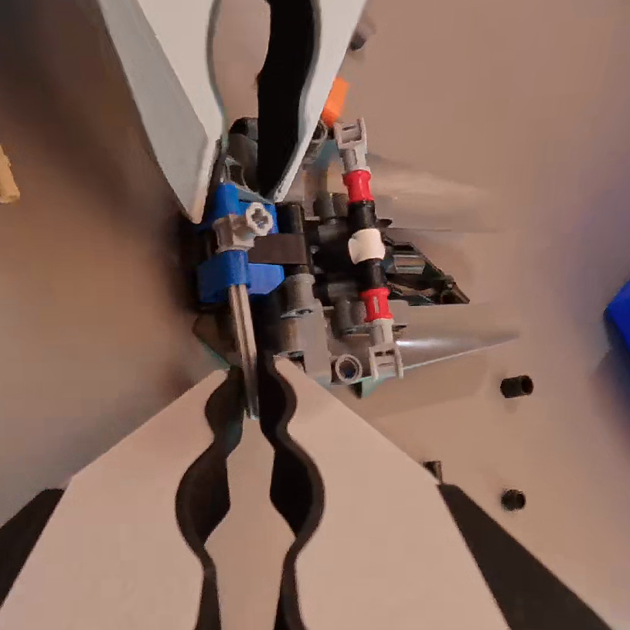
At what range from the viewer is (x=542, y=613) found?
0.073 metres

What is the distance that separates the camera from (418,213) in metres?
0.204

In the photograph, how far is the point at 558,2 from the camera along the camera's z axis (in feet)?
0.977

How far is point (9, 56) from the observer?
15.4 cm

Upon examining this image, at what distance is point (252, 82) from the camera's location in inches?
7.71

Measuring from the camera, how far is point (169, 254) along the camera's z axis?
0.540ft

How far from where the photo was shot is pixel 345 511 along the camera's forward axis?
87mm

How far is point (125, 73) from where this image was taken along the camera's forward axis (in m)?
0.124

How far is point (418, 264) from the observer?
0.194 meters
